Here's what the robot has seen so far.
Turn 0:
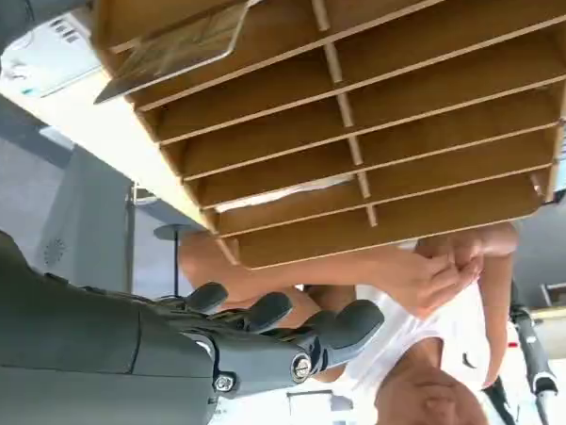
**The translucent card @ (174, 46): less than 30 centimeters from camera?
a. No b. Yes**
b.

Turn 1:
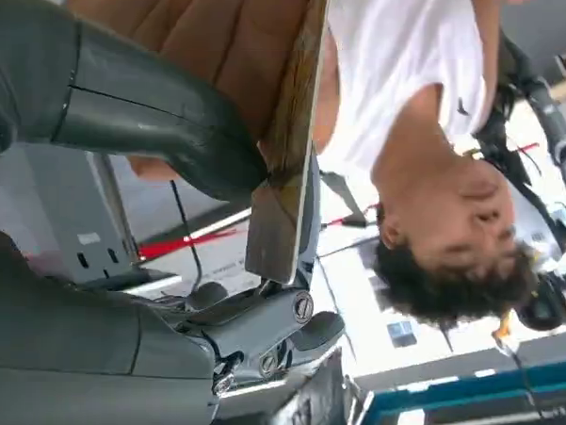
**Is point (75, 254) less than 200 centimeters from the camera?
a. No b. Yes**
b.

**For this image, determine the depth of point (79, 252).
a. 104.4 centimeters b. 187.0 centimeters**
a.

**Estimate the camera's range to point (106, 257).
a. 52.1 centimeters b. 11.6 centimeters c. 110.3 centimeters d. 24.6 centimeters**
c.

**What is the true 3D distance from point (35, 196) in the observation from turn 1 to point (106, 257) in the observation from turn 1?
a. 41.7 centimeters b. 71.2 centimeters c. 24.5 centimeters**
c.

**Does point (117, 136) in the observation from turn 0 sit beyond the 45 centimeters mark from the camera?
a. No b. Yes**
a.

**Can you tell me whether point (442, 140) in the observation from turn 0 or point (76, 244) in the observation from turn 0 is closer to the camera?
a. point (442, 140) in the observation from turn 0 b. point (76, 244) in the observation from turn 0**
a.

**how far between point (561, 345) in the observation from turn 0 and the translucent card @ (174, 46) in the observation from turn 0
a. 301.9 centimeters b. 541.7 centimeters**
a.

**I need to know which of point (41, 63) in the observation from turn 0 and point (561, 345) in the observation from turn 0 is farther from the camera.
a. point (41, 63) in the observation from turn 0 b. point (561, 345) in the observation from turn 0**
b.

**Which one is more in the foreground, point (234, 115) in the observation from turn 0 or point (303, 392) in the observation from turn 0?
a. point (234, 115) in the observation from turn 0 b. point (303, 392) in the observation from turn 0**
a.

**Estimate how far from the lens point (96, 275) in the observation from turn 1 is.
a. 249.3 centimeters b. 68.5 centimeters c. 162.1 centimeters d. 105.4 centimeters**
d.

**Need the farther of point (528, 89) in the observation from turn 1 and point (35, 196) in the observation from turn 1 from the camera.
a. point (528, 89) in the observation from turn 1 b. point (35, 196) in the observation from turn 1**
a.

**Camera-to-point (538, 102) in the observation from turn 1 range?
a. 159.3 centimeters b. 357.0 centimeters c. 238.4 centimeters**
a.

